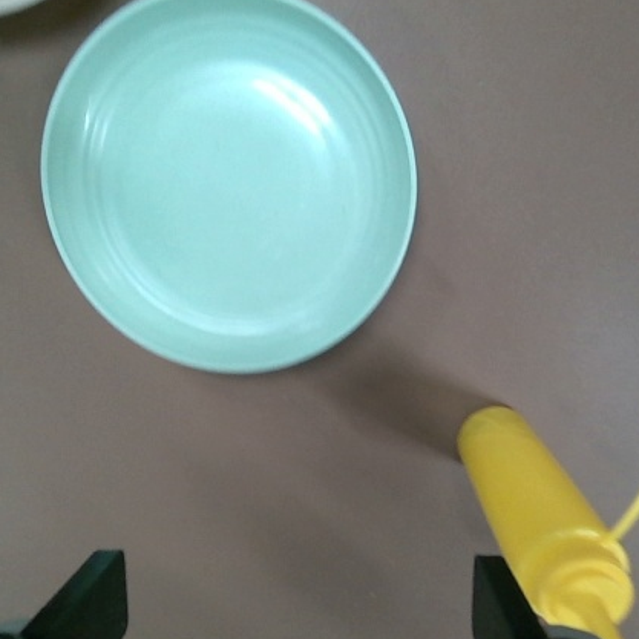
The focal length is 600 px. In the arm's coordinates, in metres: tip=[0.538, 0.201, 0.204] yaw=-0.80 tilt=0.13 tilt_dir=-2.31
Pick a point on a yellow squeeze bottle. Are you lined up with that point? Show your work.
Yellow squeeze bottle: at (570, 564)
Spot straight below the gripper: (320, 365)
Gap right in the picture ≈ 0.102 m
Gap up in the picture ≈ -0.044 m
Picture right, in the arm's axes = (cos(yaw), sin(yaw)) = (cos(-0.80), sin(-0.80)) = (0.697, -0.717)
Picture up, in the arm's axes = (-sin(yaw), cos(yaw)) = (0.717, 0.697)
Move = gap right × picture right + gap up × picture up = 0.102 × (0.697, -0.717) + (-0.044) × (0.717, 0.697) = (0.040, -0.104) m
New position = tip + move = (0.538, 0.201) + (0.040, -0.104) = (0.578, 0.097) m
Length of the move = √(0.040² + (-0.104)²) = 0.111 m
Lined up (within 0.02 m)? 0.111 ≥ 0.02, so no
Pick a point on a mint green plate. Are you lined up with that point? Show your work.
Mint green plate: at (229, 158)
Spot straight below the gripper: (320, 365)
Gap right in the picture ≈ -0.048 m
Gap up in the picture ≈ 0.122 m
Picture right, in the arm's axes = (cos(yaw), sin(yaw)) = (cos(-0.80), sin(-0.80)) = (0.697, -0.717)
Picture up, in the arm's axes = (-sin(yaw), cos(yaw)) = (0.717, 0.697)
Move = gap right × picture right + gap up × picture up = -0.048 × (0.697, -0.717) + 0.122 × (0.717, 0.697) = (0.054, 0.119) m
New position = tip + move = (0.538, 0.201) + (0.054, 0.119) = (0.592, 0.320) m
Length of the move = √(0.054² + 0.119²) = 0.131 m
Lined up (within 0.02 m)? 0.131 ≥ 0.02, so no
